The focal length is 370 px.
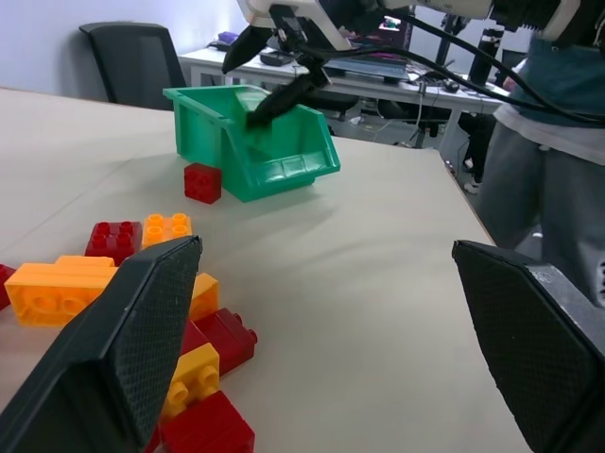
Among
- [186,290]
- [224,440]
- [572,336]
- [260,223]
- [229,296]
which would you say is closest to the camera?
[572,336]

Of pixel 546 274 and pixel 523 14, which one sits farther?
pixel 523 14

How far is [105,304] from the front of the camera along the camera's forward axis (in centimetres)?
6.4

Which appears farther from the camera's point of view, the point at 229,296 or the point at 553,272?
the point at 229,296

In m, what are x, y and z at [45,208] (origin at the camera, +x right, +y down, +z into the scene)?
(-0.244, -0.019, 0.353)

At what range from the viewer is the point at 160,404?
2.79 inches

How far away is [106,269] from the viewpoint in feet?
0.770

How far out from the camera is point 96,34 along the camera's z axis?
1.035 meters

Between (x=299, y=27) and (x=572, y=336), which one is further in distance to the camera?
(x=299, y=27)

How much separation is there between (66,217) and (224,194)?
0.156 m

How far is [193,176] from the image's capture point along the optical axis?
1.299ft

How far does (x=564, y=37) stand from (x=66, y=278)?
1.291 ft

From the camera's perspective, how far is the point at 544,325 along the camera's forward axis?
0.066 metres

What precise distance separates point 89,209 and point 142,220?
0.054 metres

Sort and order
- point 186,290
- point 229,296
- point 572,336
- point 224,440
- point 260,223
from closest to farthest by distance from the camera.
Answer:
point 572,336 → point 186,290 → point 224,440 → point 229,296 → point 260,223

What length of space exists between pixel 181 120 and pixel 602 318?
0.485 m

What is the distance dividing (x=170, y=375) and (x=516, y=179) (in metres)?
0.960

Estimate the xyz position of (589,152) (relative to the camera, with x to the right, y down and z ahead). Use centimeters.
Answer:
(57.2, -15.0, 73.3)

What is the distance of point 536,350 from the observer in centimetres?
6.8

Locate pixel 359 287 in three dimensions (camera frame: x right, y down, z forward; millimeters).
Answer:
(48, 49, 309)

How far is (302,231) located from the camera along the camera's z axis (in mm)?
376

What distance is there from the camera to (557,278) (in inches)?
2.80

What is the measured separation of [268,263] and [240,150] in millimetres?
144
